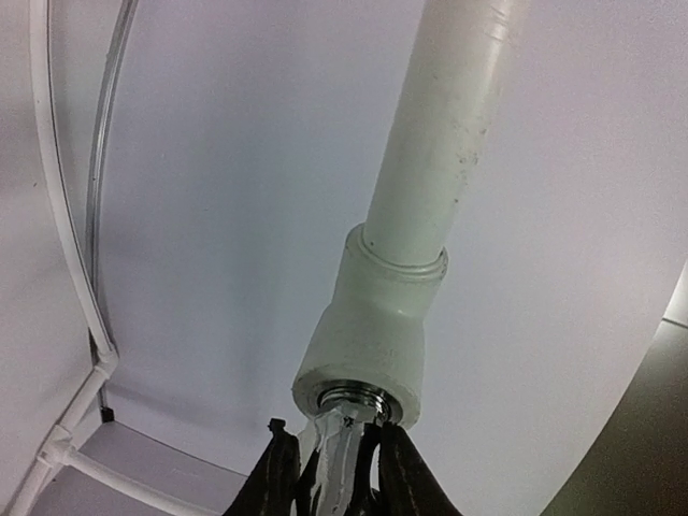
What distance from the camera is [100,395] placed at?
1.910 ft

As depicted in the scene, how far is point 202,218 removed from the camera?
18.86 inches

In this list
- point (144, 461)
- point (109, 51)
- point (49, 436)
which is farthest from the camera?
point (144, 461)

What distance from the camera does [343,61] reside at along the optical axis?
401 millimetres

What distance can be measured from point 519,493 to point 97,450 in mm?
835

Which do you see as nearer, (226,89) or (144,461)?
(226,89)

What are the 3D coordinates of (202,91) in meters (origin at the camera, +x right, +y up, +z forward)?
(-0.173, 0.216, 0.427)

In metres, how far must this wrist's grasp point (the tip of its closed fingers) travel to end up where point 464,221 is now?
0.40

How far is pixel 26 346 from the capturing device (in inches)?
13.94

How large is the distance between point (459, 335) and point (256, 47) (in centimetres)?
46.6

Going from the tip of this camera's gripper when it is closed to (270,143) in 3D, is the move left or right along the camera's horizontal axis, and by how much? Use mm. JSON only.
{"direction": "left", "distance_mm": 84}

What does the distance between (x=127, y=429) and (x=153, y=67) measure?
2.196 feet

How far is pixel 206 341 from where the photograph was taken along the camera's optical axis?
0.54m

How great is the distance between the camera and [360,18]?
382 millimetres

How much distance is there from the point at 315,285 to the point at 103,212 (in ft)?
1.14

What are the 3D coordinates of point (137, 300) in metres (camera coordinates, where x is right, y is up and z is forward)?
(-0.318, -0.067, 0.532)

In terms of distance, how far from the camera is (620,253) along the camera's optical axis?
428 mm

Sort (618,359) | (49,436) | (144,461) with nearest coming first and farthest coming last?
(49,436), (618,359), (144,461)

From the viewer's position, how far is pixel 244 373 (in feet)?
1.80

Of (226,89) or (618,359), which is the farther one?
(618,359)

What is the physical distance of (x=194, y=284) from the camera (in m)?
0.51

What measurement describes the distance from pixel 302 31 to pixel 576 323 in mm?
549

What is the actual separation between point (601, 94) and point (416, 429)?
0.57m

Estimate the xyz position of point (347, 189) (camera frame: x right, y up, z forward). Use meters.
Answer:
(0.014, 0.084, 0.448)

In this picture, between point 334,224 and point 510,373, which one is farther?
point 510,373

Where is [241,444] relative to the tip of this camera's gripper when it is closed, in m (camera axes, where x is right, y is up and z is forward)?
(-0.174, -0.286, 0.506)

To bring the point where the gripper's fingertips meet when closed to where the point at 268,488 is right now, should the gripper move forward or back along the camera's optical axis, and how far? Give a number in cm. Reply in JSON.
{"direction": "back", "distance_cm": 3.0}
